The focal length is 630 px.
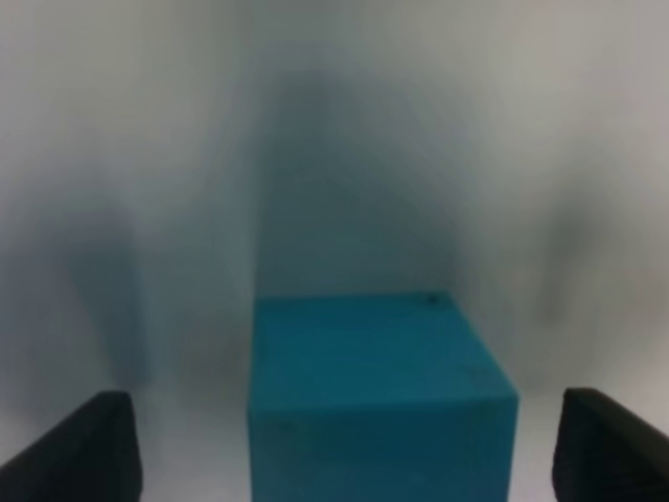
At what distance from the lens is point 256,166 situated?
0.133 meters

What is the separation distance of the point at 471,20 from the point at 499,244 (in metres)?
0.048

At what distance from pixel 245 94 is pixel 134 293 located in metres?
0.049

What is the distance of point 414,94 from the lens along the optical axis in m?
0.132

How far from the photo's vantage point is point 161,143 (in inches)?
5.08

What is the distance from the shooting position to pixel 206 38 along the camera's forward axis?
0.406 feet

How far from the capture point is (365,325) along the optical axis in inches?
5.10

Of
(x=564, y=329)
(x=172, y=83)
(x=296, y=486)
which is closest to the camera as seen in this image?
(x=296, y=486)

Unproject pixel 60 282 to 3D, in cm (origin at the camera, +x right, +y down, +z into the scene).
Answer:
(-5.8, 0.7, 13.6)

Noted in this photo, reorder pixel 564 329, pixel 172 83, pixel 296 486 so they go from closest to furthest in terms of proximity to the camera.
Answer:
pixel 296 486 → pixel 172 83 → pixel 564 329

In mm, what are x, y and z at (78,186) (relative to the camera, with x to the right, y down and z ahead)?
(-52, -12, 130)

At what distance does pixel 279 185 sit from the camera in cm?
13.4

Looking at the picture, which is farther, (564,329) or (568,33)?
(564,329)

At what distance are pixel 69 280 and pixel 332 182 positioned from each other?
0.195ft

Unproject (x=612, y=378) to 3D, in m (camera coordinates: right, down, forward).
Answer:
(0.069, 0.032, 0.159)

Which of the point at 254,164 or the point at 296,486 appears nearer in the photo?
the point at 296,486

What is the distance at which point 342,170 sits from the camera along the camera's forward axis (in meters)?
0.135

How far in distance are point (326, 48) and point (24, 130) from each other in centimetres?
6.1

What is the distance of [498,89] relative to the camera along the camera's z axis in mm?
133

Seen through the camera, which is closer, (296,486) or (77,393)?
(296,486)

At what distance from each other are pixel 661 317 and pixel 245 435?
104 mm

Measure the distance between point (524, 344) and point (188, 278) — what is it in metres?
0.080

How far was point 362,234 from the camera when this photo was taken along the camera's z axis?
14.0cm
